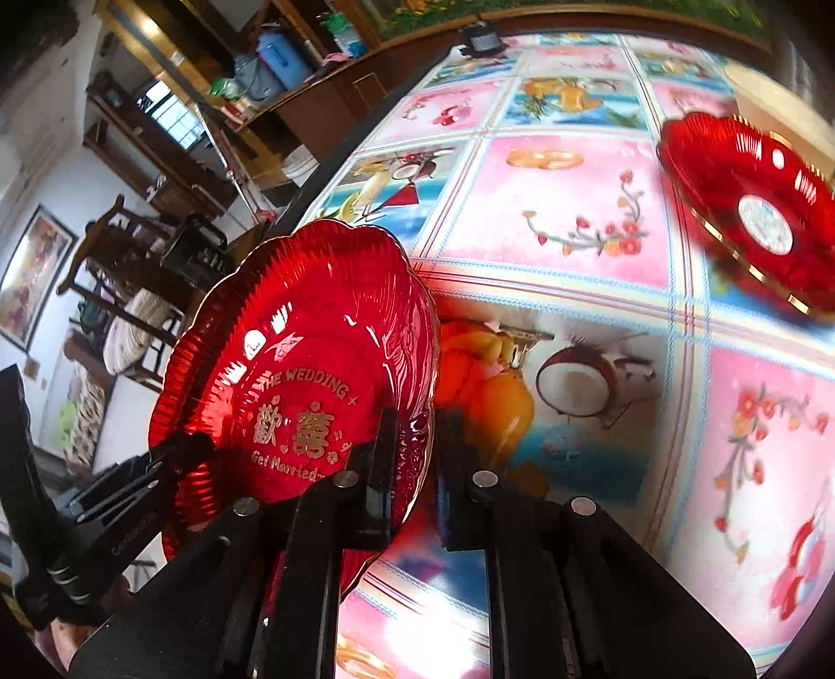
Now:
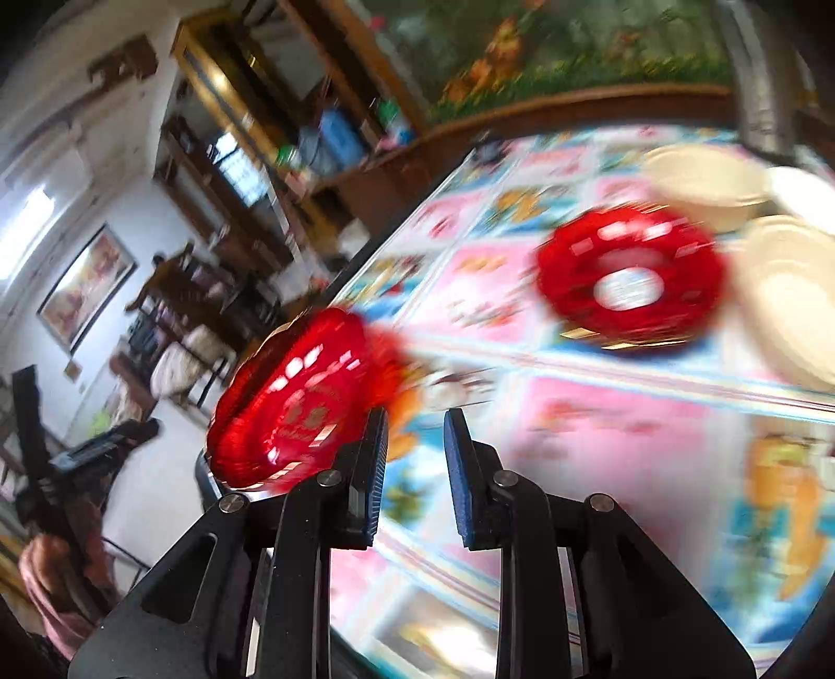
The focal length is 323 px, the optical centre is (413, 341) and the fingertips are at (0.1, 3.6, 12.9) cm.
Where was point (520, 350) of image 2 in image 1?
[676, 301]
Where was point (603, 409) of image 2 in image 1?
[795, 400]
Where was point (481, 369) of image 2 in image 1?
[625, 335]
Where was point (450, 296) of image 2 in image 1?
[513, 203]
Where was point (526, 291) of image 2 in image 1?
[639, 204]
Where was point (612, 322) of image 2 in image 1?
[773, 269]
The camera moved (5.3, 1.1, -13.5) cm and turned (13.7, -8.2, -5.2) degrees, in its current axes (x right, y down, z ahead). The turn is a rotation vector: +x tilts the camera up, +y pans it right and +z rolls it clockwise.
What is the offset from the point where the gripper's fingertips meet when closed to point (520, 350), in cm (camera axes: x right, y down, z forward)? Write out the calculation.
In image 1: (676, 301)
Lens distortion: too large to triangulate
Estimated depth ≈ 22.3 cm
Right of the camera ≈ 7.7 cm
Down from the camera ≈ 0.6 cm
From the fingertips = (right, down, depth) − fingertips = (7.7, 0.6, 22.3) − (0.1, 3.6, 12.9) = (7.6, -3.0, 9.4) cm
Is that point where the fingertips would close? no
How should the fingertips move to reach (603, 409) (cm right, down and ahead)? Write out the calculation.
In image 1: (795, 400)
Lens distortion: too large to triangulate
Estimated depth ≈ 16.1 cm
Right of the camera ≈ 11.0 cm
Down from the camera ≈ 3.9 cm
From the fingertips = (right, down, depth) − fingertips = (11.0, 3.9, 16.1) − (0.1, 3.6, 12.9) = (10.9, 0.3, 3.2) cm
Is that point where the fingertips would close? no
